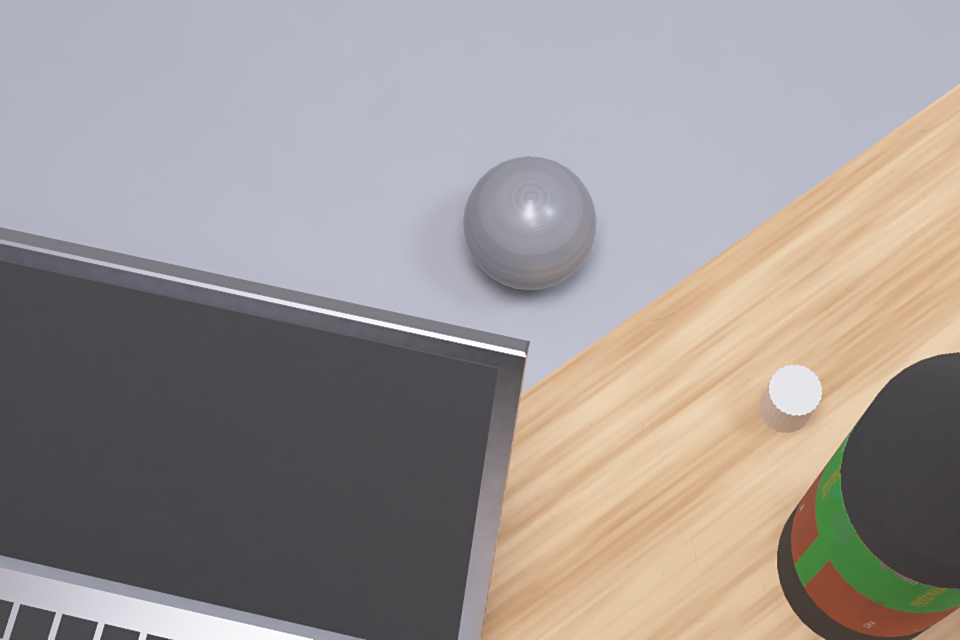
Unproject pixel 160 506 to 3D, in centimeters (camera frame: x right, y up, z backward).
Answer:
(-12.9, -7.5, -71.0)

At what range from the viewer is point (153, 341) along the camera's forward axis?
64.3 cm

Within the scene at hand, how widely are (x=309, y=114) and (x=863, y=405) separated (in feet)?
0.967

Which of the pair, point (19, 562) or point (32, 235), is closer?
point (32, 235)

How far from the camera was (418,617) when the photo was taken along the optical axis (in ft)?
2.381

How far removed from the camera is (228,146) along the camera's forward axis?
842mm

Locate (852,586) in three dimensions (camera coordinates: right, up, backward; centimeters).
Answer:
(14.2, -10.2, -67.1)

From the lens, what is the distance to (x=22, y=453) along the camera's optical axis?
705mm

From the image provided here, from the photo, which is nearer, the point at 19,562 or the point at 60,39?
the point at 19,562

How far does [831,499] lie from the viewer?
0.648 meters

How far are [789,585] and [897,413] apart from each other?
188 mm

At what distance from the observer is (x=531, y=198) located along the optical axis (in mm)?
767

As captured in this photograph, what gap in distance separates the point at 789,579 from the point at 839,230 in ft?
0.570

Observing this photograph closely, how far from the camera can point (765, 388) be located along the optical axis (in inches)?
31.51

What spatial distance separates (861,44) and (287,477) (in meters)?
0.370

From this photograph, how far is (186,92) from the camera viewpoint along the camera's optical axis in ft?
2.794

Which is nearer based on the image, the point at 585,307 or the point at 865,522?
the point at 865,522
